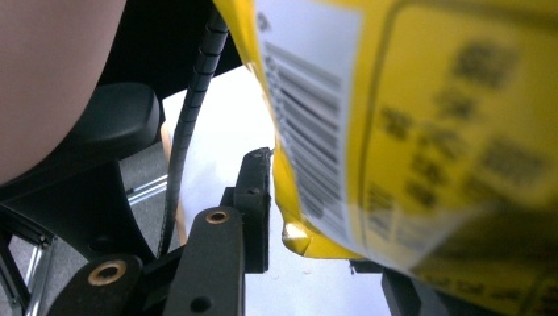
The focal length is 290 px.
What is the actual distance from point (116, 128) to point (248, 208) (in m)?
0.166

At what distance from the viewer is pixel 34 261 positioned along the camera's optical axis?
44.71 inches

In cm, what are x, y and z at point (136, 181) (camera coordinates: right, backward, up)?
(-65.1, -130.5, -10.7)

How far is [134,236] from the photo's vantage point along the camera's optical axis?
31.8 centimetres

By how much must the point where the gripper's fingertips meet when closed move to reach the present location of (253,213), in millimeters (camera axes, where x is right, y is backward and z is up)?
(-17, 25, -11)

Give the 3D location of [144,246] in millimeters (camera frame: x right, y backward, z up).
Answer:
(-158, -336, -105)

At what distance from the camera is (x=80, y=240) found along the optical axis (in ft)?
0.932

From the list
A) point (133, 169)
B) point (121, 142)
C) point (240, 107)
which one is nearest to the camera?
point (121, 142)

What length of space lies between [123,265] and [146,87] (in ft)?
0.726

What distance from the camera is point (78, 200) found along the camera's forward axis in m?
0.252

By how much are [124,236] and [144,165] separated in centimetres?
116.8

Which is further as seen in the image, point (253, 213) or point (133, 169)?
point (133, 169)

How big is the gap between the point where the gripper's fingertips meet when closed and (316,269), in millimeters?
88

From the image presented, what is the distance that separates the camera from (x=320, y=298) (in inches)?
6.39

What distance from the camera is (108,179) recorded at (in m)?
0.259

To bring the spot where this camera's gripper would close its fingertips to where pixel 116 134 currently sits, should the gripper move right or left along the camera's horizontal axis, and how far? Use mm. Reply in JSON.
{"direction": "left", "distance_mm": 125}

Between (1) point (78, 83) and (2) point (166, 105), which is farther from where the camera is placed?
(2) point (166, 105)

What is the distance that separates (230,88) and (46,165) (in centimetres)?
19.2

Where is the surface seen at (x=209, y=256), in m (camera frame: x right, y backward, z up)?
(-0.015, -0.063, -0.022)

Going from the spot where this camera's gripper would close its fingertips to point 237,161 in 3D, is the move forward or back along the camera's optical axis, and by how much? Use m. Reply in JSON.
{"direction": "forward", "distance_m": 0.140}

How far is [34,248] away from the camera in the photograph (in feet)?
3.878

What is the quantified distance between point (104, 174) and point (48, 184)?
46 mm

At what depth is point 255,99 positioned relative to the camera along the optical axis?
1.012ft

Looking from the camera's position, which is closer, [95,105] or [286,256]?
[286,256]

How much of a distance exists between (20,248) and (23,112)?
1.490 m

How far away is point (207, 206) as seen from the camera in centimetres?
22.8

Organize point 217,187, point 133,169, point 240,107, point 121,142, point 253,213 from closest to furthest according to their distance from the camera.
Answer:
1. point 253,213
2. point 121,142
3. point 217,187
4. point 240,107
5. point 133,169
